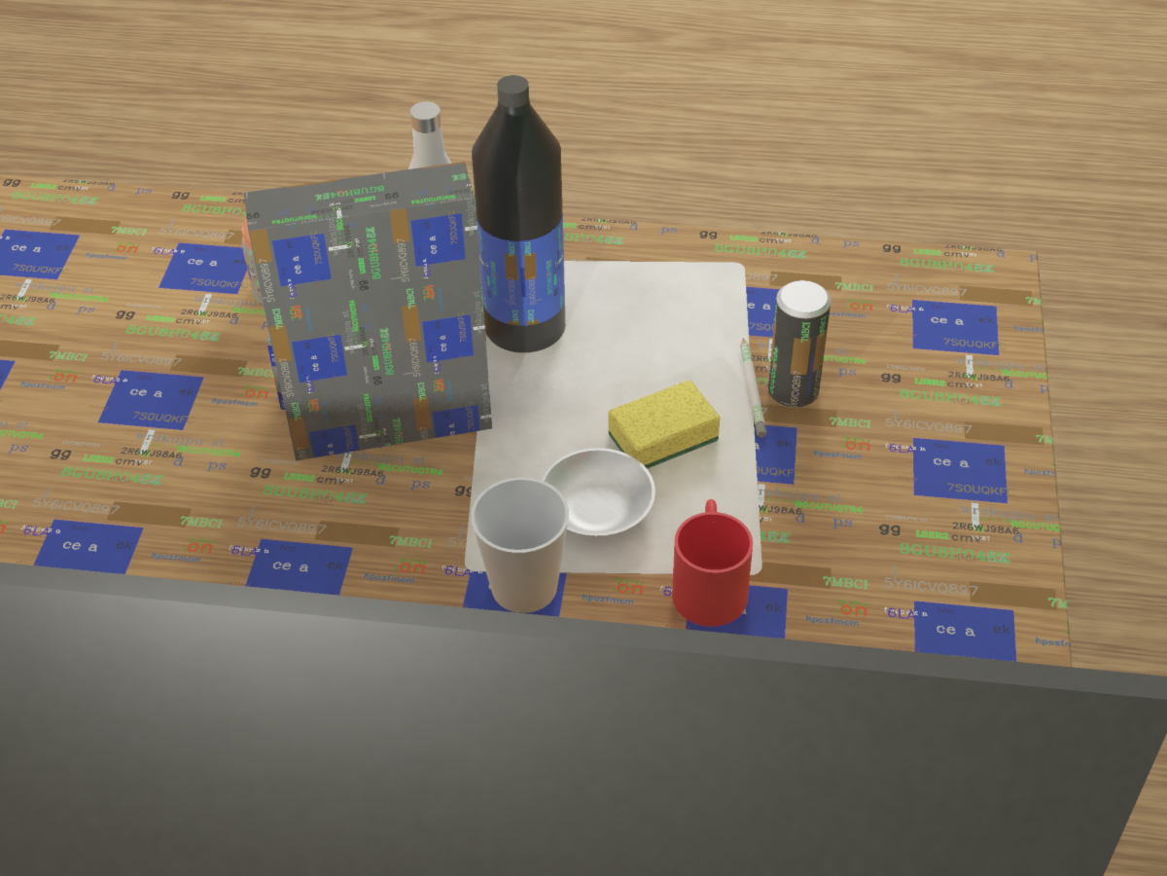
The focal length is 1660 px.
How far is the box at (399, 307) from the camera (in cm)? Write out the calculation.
Real size ~ 20.0 cm
Opposite edges: (267, 326), (481, 296)
Size in the image = sqrt((481 - 267)**2 + (326 - 296)**2) = 216 px
Depth = focal length * real size / size in the image = 1660 * 20.0 / 216 = 153.7 cm
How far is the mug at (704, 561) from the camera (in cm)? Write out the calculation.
Real size ~ 6.7 cm
Opposite edges: (674, 560), (750, 564)
Size in the image = sqrt((750 - 674)**2 + (564 - 560)**2) = 76 px
Depth = focal length * real size / size in the image = 1660 * 6.7 / 76 = 146.3 cm
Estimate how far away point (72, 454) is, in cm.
168.0
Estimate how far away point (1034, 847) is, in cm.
133.0
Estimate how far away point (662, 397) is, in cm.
167.5
